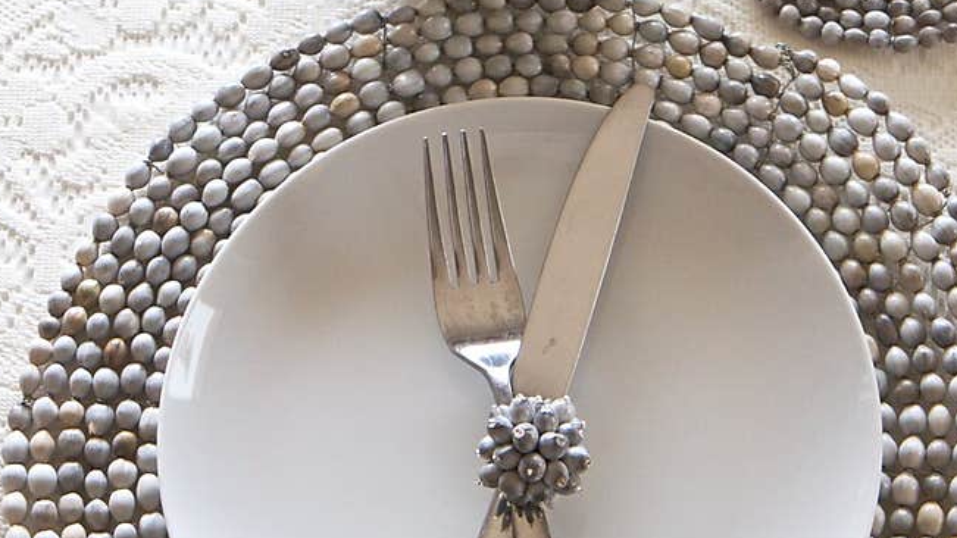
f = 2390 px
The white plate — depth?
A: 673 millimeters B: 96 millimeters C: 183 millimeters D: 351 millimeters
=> A
